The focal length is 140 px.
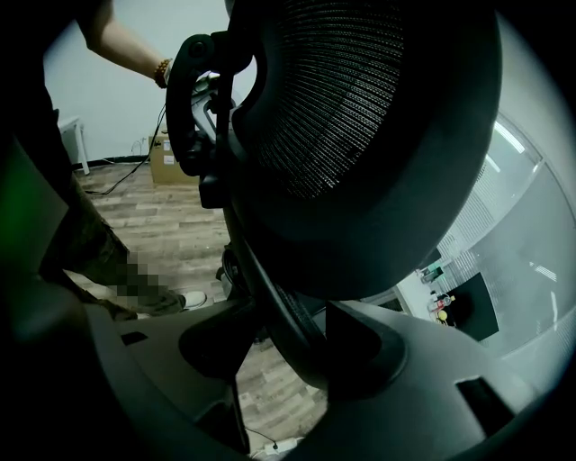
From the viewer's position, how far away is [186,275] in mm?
829

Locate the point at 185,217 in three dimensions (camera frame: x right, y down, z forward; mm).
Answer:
(-956, -129, 1087)

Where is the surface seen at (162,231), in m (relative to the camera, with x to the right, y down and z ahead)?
(-1.064, 0.004, 0.905)

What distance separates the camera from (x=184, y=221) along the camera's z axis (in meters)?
1.059

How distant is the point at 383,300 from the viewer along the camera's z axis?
115.5 centimetres

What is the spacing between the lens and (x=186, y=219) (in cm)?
108.5

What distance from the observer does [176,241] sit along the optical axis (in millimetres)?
929

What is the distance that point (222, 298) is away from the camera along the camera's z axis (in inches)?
34.00

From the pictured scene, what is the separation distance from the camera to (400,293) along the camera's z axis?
0.657m

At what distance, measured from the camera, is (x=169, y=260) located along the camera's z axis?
2.694 ft

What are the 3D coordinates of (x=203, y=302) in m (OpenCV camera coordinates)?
(-0.570, 0.474, 0.768)

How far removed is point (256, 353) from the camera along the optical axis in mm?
715
